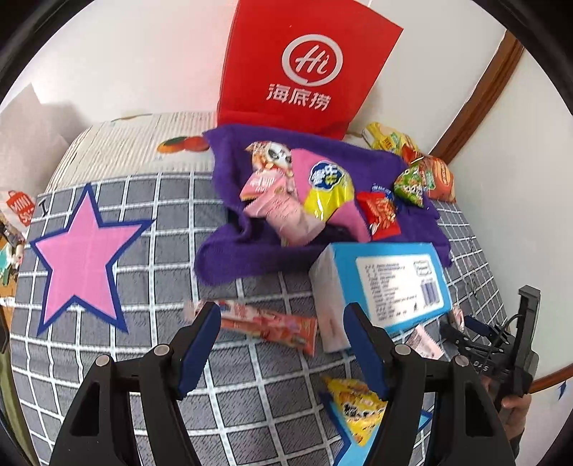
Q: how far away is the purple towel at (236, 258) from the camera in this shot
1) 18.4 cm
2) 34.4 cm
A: 1
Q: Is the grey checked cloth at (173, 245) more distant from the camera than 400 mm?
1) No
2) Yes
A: 1
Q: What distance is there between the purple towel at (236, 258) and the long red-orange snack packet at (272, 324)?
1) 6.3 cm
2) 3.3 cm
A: 1
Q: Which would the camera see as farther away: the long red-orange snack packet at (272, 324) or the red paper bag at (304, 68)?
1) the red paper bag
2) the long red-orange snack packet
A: 1
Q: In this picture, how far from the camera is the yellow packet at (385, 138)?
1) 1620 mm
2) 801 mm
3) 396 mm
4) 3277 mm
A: 3
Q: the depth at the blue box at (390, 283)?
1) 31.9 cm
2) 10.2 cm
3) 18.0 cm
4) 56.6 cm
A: 3
